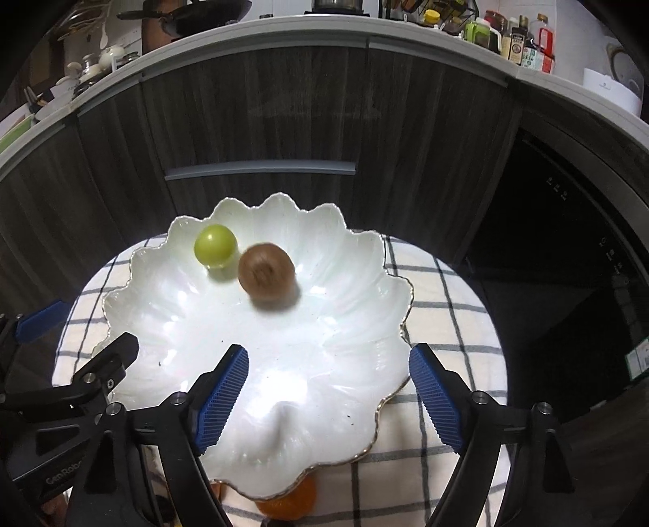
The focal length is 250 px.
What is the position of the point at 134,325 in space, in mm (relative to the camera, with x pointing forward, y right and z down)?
(195, -198, 48)

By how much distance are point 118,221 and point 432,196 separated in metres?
1.174

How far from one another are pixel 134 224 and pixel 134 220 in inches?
0.91

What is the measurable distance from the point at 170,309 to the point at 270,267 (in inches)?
5.20

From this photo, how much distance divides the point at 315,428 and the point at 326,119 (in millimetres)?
604

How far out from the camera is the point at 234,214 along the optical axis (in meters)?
0.271

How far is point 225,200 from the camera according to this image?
0.868 feet

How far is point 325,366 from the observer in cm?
21.6

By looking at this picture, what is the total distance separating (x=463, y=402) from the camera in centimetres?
6.9

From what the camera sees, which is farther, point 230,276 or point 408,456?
point 230,276

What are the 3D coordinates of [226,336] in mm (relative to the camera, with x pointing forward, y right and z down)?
(229, -101, 57)

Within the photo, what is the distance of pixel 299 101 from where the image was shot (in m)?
0.476

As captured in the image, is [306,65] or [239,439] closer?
[239,439]

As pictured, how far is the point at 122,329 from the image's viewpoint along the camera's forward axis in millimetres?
181

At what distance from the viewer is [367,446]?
0.389 feet

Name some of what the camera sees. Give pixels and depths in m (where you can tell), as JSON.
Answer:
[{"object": "dark appliance", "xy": [567, 251]}, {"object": "brown kiwi", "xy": [266, 273], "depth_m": 0.221}, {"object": "orange fruit", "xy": [288, 501]}, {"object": "white scalloped bowl", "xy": [134, 292], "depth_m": 0.206}, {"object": "checked cloth", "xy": [437, 308], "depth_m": 0.264}, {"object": "green apple", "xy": [215, 244], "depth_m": 0.237}]

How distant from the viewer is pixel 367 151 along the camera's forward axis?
57.1 cm

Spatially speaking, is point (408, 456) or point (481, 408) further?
point (408, 456)
